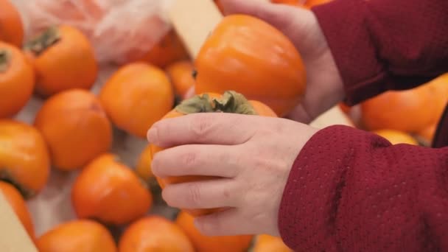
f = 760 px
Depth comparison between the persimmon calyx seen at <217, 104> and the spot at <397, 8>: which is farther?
spot at <397, 8>

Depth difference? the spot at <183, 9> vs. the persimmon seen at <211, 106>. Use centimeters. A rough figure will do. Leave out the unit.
22

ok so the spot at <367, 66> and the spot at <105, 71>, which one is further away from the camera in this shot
spot at <105, 71>

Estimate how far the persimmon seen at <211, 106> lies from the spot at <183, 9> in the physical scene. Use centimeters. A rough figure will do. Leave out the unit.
24

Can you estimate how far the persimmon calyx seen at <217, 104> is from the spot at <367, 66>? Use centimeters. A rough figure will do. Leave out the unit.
20

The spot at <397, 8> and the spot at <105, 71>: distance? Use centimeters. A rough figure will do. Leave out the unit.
30

